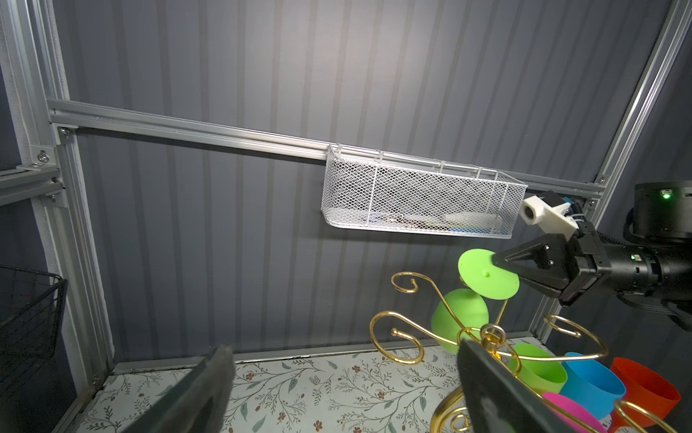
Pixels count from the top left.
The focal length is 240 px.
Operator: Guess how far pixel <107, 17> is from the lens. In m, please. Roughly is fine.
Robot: 0.36 m
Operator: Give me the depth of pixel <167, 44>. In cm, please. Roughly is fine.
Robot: 38 cm
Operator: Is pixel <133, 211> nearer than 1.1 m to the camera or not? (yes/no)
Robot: yes
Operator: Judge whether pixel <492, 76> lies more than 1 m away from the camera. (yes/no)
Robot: no
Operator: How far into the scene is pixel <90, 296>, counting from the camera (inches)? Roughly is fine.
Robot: 18 in
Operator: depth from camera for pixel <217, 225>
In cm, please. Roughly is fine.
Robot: 48 cm
